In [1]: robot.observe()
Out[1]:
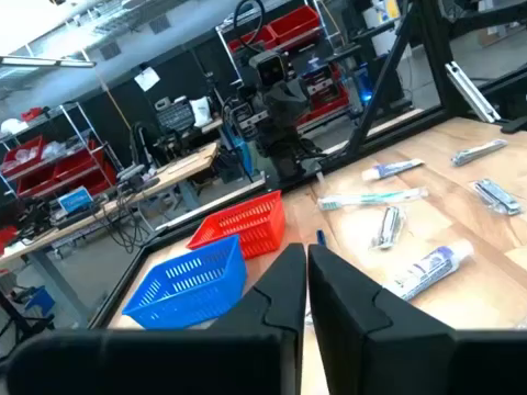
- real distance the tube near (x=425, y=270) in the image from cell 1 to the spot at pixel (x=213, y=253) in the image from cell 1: 1.0 ft
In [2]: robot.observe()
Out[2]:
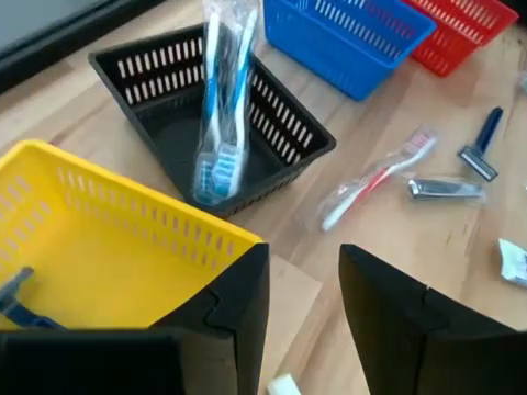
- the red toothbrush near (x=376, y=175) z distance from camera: 1.0 ft
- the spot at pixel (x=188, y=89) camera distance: 1.0 ft
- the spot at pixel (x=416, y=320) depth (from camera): 0.2 ft
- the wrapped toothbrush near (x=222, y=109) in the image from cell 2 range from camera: 0.9 ft
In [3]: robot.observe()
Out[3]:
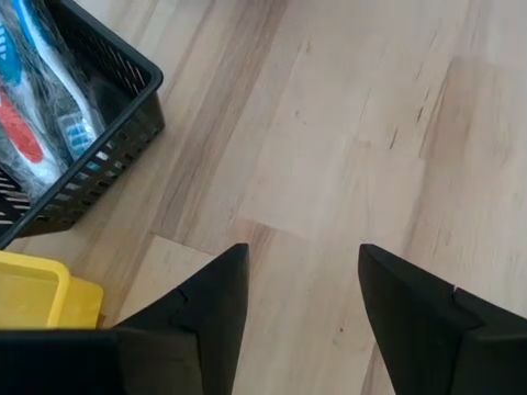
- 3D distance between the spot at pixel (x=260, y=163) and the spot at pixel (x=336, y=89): 0.2 ft
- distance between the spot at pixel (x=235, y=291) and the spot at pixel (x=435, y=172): 0.5 ft
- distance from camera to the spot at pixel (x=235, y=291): 0.3 ft
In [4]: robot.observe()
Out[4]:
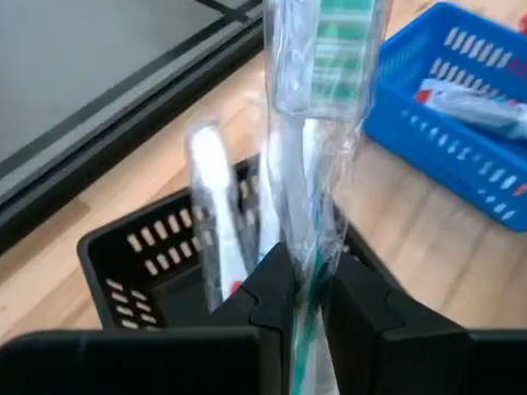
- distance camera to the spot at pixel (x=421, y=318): 0.2 ft
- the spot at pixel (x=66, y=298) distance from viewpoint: 0.7 ft
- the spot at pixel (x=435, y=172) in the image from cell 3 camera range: 0.7 ft
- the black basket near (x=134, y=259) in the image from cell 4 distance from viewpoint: 0.6 ft
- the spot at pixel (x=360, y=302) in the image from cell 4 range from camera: 0.2 ft
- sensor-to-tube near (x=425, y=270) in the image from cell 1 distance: 1.1 ft
